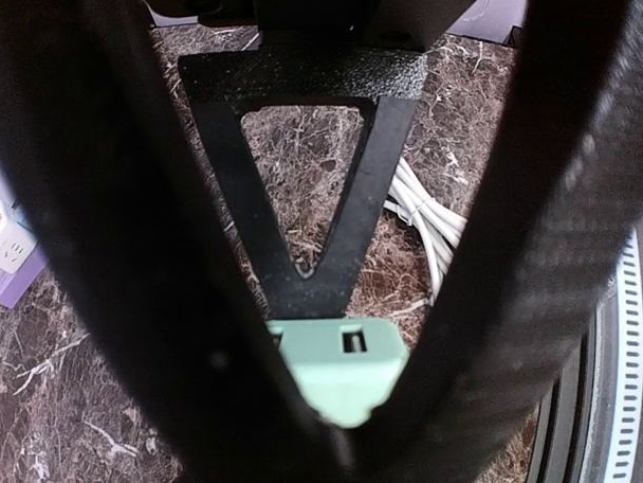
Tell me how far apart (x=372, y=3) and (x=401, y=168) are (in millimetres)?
268

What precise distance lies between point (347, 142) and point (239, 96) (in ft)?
1.044

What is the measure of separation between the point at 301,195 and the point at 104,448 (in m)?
0.327

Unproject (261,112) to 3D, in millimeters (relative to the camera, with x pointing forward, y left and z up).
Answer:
(426, 73, 159)

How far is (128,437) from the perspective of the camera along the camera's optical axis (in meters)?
0.273

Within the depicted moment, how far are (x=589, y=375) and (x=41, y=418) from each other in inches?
22.00

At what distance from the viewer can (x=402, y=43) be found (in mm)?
83

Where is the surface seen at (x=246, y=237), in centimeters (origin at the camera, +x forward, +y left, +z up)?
(9.1, 1.9, 0.1)

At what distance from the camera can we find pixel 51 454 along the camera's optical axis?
262mm

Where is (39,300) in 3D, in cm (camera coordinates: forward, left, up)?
(34.1, 33.8, -7.1)

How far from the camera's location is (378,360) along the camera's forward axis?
6.4 cm

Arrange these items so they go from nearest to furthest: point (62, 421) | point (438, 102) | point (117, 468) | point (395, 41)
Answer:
point (395, 41)
point (117, 468)
point (62, 421)
point (438, 102)

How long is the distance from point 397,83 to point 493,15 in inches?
23.08

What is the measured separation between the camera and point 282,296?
9.3cm

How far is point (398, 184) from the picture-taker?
0.320 m

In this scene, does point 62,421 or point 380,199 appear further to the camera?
point 62,421

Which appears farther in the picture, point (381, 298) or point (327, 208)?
point (327, 208)

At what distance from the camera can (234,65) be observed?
85 millimetres

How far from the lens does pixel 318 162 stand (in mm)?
383

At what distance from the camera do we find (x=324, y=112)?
41.5 centimetres

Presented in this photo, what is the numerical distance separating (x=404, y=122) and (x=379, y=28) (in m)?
0.026

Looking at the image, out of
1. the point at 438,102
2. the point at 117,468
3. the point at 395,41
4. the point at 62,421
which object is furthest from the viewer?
the point at 438,102

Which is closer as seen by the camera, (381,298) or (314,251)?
(381,298)
